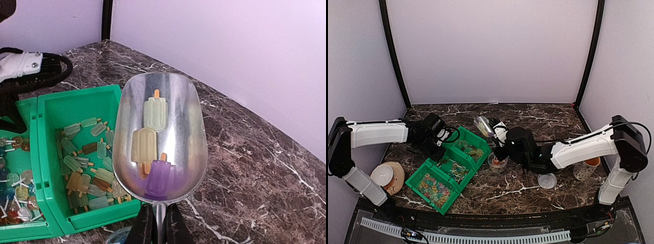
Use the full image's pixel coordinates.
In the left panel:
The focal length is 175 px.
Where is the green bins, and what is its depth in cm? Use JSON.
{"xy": [76, 96], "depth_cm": 22.7}
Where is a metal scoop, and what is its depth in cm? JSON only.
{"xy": [159, 137], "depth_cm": 10.6}
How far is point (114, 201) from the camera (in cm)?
22.1
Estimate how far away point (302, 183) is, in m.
0.308
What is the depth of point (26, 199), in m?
0.181
